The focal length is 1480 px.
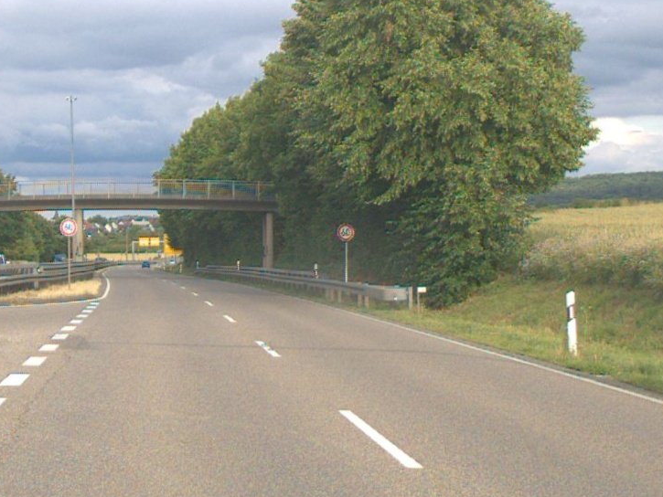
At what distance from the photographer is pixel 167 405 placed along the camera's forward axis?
593 inches

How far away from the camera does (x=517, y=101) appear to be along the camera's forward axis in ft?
151

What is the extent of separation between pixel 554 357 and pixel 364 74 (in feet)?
80.1

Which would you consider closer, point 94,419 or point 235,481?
point 235,481

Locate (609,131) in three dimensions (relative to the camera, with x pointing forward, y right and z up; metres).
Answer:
(46.81, 8.56, 3.47)

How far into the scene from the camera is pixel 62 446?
11717 millimetres

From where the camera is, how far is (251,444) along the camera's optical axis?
1209cm

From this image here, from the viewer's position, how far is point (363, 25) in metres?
46.6

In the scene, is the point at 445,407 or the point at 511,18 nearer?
the point at 445,407

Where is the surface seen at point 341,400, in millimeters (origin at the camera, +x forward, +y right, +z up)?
(15955, 102, -1558)

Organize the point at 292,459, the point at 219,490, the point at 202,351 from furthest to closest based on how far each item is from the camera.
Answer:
the point at 202,351, the point at 292,459, the point at 219,490

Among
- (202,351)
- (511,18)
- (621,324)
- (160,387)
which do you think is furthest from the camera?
(511,18)

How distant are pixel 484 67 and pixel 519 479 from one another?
34.8 m

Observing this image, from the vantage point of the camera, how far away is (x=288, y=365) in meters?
20.7

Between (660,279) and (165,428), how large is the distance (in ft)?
65.5

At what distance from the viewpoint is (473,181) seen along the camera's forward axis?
4502cm

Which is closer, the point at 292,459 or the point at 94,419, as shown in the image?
the point at 292,459

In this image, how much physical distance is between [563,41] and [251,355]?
28279mm

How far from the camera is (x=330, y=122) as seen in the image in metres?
46.6

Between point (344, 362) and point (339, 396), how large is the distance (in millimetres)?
5017

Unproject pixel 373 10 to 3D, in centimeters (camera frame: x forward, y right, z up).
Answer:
(4600, 128, 702)

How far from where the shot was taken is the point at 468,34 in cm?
4742

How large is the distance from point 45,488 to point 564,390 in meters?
9.24
